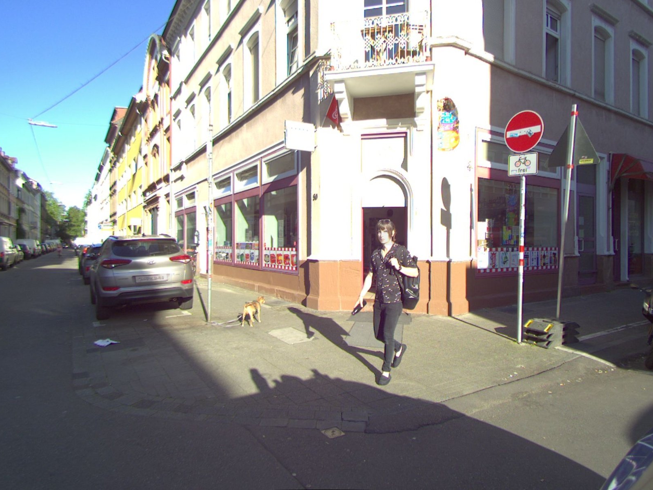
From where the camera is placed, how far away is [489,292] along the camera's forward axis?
8547mm

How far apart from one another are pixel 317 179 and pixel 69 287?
11.3 metres

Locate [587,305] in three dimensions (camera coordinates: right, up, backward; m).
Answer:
(5.79, -1.28, -9.04)

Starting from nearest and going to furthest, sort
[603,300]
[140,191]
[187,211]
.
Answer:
[603,300] → [187,211] → [140,191]

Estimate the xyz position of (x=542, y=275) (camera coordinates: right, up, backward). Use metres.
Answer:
(5.10, -0.68, -9.62)

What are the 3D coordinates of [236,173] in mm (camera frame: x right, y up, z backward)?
(-2893, 2211, -12934)

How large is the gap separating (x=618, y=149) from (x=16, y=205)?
7743 centimetres

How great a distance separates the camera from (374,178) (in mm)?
8393

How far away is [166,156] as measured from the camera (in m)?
22.3

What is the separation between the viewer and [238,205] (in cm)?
1302

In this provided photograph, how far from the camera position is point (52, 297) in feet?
38.3

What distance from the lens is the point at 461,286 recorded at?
7938 mm

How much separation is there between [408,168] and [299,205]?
263cm

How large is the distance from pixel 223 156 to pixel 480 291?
9.51m

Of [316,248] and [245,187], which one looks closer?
[316,248]

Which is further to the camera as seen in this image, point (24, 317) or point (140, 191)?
point (140, 191)

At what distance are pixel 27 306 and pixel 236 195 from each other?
612 centimetres

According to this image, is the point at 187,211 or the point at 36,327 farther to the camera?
the point at 187,211

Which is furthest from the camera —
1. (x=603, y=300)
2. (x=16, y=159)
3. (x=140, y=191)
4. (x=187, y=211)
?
(x=16, y=159)

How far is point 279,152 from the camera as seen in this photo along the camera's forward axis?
33.3 feet

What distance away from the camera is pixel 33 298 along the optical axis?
37.2 feet

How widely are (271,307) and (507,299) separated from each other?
16.8 ft

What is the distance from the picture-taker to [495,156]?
8776 millimetres
